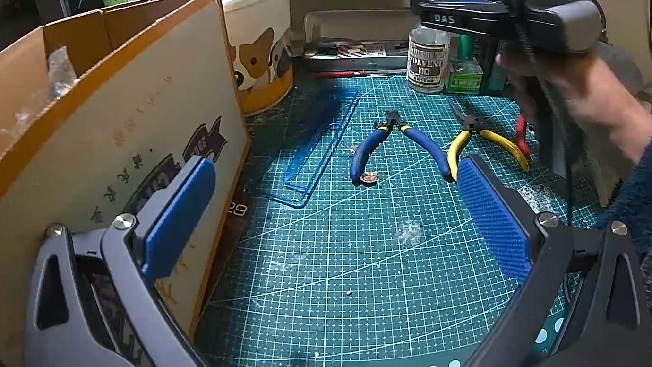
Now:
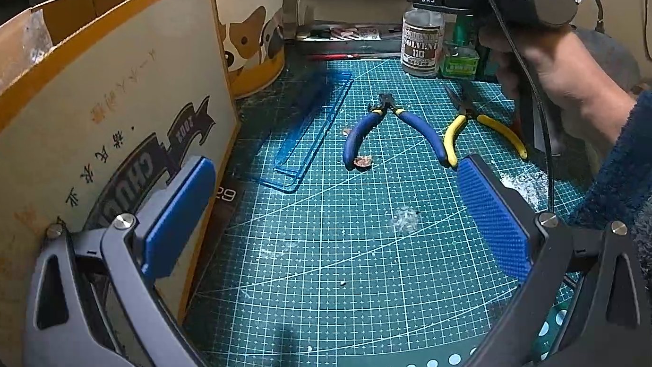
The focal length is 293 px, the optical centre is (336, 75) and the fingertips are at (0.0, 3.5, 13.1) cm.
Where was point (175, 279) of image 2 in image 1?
[186, 286]
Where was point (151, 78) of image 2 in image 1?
[167, 102]
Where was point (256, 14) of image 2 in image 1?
[264, 35]
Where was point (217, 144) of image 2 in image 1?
[229, 161]
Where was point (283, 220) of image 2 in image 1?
[293, 233]
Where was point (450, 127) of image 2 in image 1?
[454, 142]
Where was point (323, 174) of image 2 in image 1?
[331, 190]
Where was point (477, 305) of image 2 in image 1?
[477, 314]
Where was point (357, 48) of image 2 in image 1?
[364, 65]
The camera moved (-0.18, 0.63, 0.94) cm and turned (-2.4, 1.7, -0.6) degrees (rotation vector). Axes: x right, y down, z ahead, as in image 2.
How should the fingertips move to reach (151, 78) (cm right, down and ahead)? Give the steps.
Match in image 1: (167, 102)
Lens distortion: too large to triangulate
Depth by eye ≈ 12.2 cm
Right of the camera ≈ -9.0 cm
Down from the camera ≈ 0.1 cm
Offset = (right, down, depth) - fingertips = (-9.0, 0.1, 12.2) - (0.0, 3.5, 13.1) = (-9.0, -3.4, -0.9) cm
Would the fingertips close on that exact spot? no
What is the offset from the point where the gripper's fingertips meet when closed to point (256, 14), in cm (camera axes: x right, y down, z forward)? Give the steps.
Match in image 1: (264, 35)
Lens distortion: small
Without the rotation = (264, 35) rotated by (2.4, -1.7, 0.6) degrees = (255, 21)
Shift in y = 21 - 14 = 7 px, too small to triangulate
Depth by eye ≈ 26.0 cm
Right of the camera ≈ -7.4 cm
Down from the camera ≈ -5.7 cm
Offset = (right, down, depth) - fingertips = (-7.4, -5.7, 26.0) - (0.0, 3.5, 13.1) = (-7.4, -9.2, 12.9) cm
Would the fingertips close on that exact spot? no
